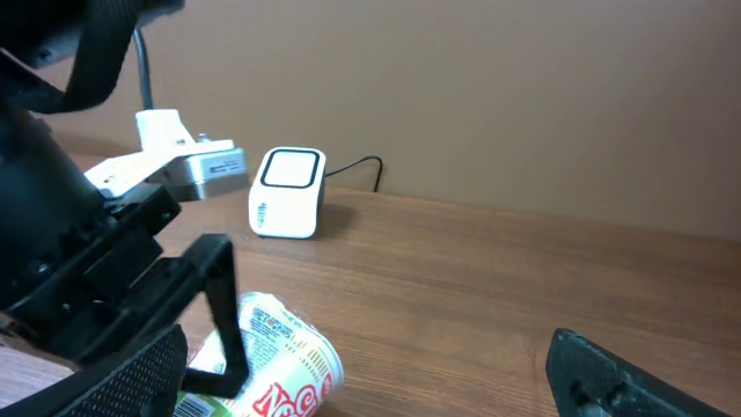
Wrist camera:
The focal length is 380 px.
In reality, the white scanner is 9 cm wide.
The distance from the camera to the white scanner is 48 cm.
